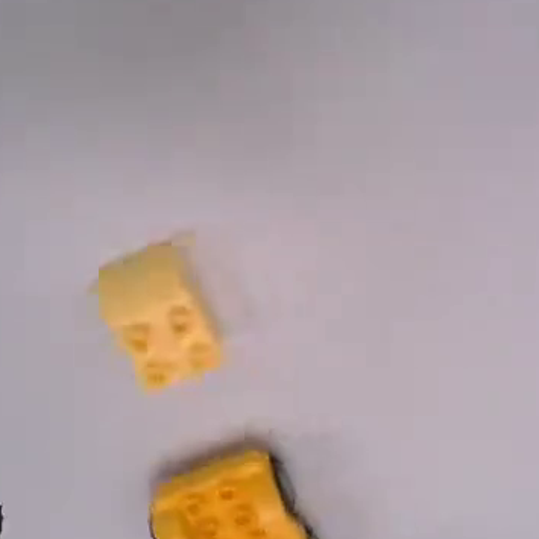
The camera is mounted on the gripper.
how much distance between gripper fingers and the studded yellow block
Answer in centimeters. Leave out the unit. 12.1
